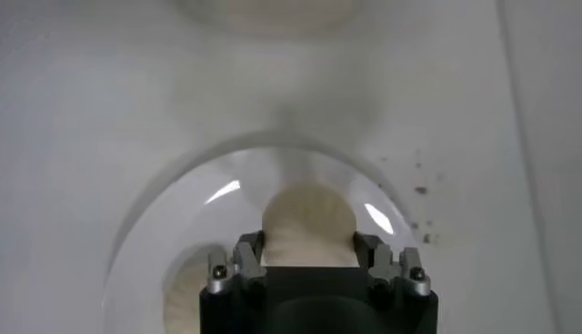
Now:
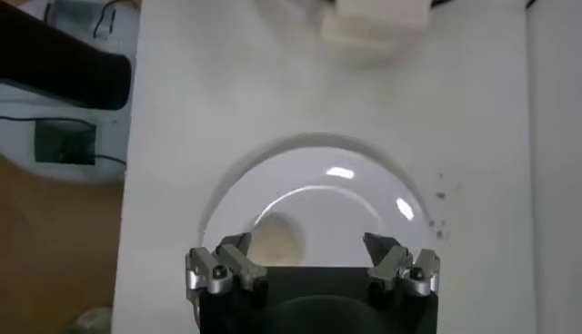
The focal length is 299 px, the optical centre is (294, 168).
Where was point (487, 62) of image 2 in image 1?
[455, 22]
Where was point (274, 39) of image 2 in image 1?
[186, 16]
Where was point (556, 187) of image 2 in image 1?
[554, 162]
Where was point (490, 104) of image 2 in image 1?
[465, 72]
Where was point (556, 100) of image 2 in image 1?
[541, 57]
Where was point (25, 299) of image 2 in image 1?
out of view
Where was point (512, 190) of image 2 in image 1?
[504, 171]
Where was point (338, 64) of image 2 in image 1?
[274, 41]
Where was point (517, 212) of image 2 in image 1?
[514, 198]
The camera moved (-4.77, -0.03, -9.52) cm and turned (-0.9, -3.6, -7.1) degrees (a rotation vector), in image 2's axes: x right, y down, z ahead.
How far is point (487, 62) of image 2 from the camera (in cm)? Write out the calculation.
Same point in image 1: (455, 22)
Lens distortion: small
With the camera's turn undone = (455, 22) rotated by (0.9, 3.6, 7.1) degrees = (500, 34)
Shift in y = 34 - 62 = -28 px
Pixels from centre = 34 - 168 = -134 px
Depth = (focal length * move down - pixels from centre * move ahead) / shift = (299 * (-0.03) - (-134) * (-9.52)) / (-28) = (-8.97 - 1275.68) / (-28) = -1284.65 / (-28) = 45.9 cm
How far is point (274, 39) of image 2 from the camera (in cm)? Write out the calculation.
Same point in image 1: (186, 16)
Lens distortion: small
With the camera's turn undone = (186, 16) rotated by (0.9, 3.6, 7.1) degrees = (225, 2)
Shift in x = 225 - 274 = -49 px
Pixels from centre = 225 - 294 = -69 px
Depth = (focal length * move right - pixels from centre * move ahead) / shift = (299 * (-4.77) - (-69) * (-9.52)) / (-49) = (-1426.23 - 656.88) / (-49) = -2083.11 / (-49) = 42.5 cm
